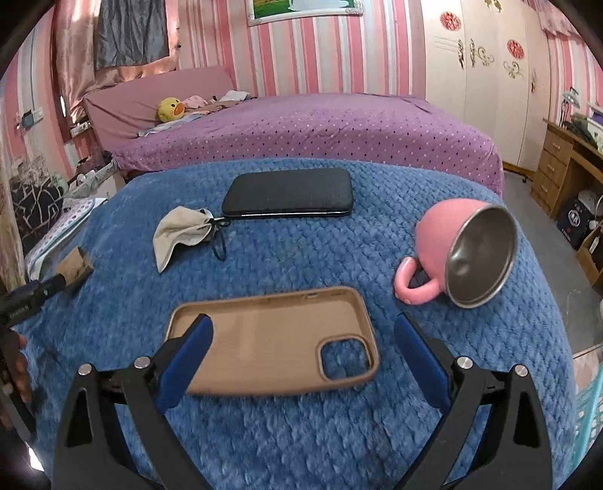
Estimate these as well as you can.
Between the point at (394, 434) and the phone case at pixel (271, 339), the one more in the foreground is the point at (394, 434).
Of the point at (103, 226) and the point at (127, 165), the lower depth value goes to the point at (103, 226).
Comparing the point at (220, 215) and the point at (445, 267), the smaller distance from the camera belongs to the point at (445, 267).
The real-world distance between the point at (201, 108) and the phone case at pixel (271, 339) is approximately two hundred twenty-three centimetres.
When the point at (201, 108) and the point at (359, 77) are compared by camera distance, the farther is the point at (359, 77).
